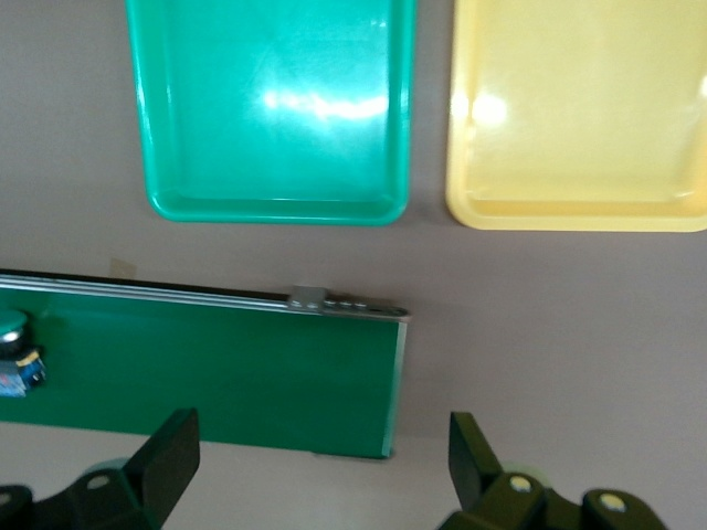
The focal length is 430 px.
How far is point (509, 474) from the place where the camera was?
0.357ft

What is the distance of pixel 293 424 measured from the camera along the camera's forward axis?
422mm

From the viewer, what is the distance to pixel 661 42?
14.92 inches

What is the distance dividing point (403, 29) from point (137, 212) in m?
0.318

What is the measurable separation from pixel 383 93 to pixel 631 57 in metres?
0.225

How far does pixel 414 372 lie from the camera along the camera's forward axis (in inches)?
18.78

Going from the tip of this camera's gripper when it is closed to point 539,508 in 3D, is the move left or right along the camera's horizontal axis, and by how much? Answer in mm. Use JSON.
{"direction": "right", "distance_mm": 53}

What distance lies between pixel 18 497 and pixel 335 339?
0.302 m

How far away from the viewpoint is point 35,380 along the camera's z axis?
0.412 metres

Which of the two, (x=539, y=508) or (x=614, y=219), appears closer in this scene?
(x=539, y=508)

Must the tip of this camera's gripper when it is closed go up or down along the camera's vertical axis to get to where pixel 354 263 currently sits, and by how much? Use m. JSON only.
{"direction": "up", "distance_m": 0.063}

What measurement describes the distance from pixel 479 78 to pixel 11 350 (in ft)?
1.666

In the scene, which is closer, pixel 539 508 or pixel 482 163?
pixel 539 508

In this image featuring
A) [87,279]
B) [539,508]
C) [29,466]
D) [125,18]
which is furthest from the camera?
[29,466]

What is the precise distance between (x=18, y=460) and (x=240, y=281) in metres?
0.386

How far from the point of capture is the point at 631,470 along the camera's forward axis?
49.7cm

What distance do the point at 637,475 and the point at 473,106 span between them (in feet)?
1.524

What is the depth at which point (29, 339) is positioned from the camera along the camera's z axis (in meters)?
0.409

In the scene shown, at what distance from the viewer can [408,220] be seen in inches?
17.03

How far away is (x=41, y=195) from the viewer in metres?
0.444

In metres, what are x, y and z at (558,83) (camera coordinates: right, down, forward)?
(0.187, -0.170, 0.392)

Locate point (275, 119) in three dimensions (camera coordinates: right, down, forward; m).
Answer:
(-0.078, -0.142, 0.413)

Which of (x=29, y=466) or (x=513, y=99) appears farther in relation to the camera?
(x=29, y=466)

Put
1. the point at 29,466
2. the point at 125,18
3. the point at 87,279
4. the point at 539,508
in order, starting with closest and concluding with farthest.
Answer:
the point at 539,508 → the point at 125,18 → the point at 87,279 → the point at 29,466

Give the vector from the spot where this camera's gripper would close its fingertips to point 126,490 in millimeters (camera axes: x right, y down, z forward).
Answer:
(-46, -4, -59)

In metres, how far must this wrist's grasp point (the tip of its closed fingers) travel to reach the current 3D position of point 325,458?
0.389

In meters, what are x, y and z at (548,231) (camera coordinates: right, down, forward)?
(0.193, -0.036, 0.428)
